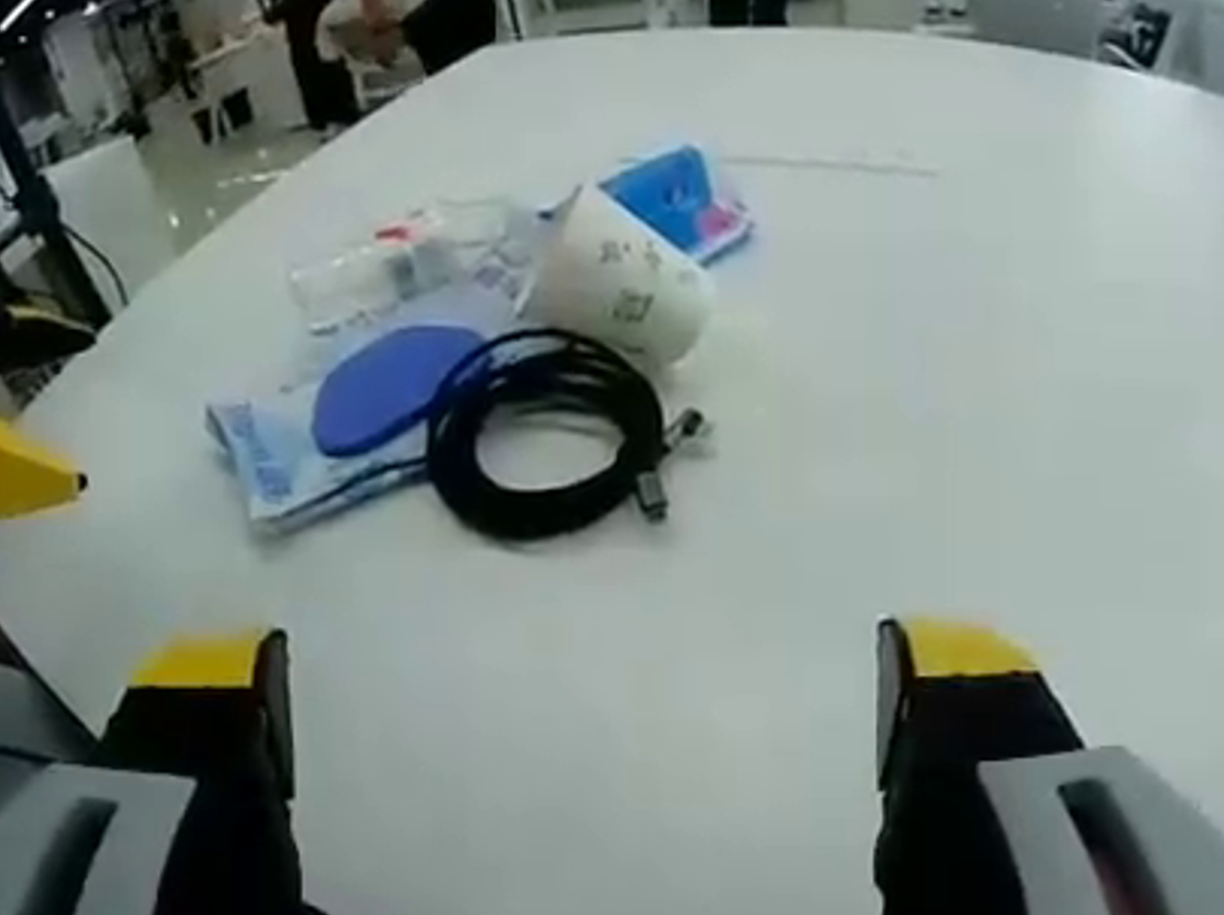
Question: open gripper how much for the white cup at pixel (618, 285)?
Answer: 5.7 centimeters wide.

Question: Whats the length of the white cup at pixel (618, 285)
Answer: About 8.3 centimeters.

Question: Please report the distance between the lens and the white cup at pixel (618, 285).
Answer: Depth: 28.8 centimeters.

